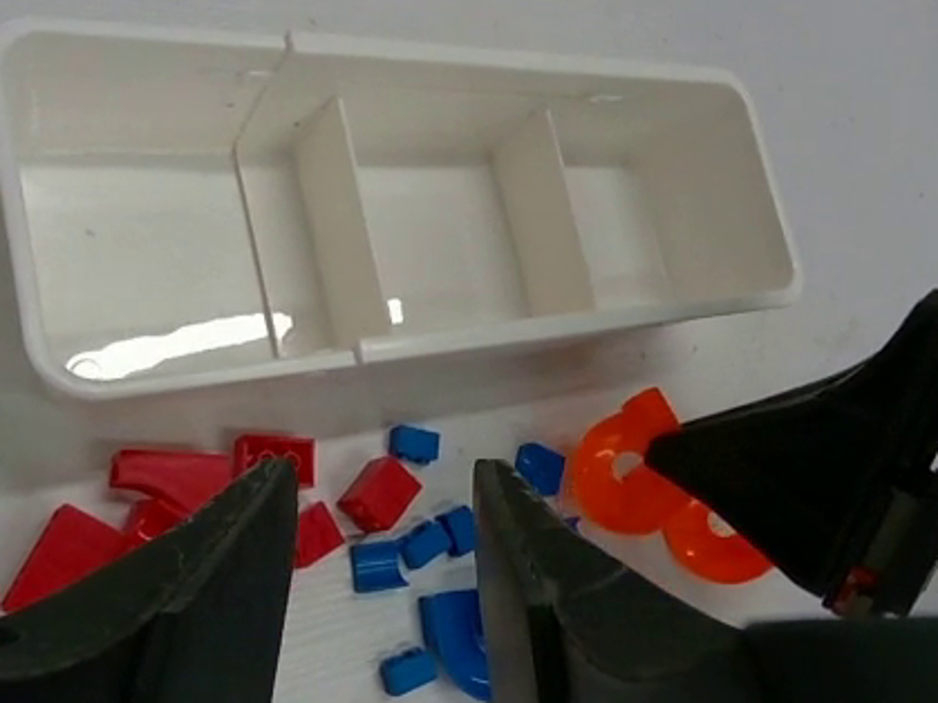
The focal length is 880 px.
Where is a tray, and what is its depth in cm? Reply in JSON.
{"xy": [383, 345], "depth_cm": 24.1}
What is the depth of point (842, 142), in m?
0.491
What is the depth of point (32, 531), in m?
0.246
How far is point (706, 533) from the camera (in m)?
0.341
